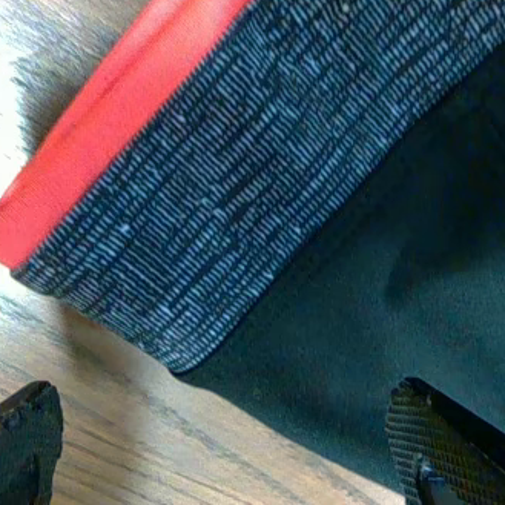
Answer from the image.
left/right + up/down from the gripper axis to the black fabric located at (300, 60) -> Right: 1.2 cm, then up: 6.2 cm.
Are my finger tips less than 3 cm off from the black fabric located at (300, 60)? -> No.
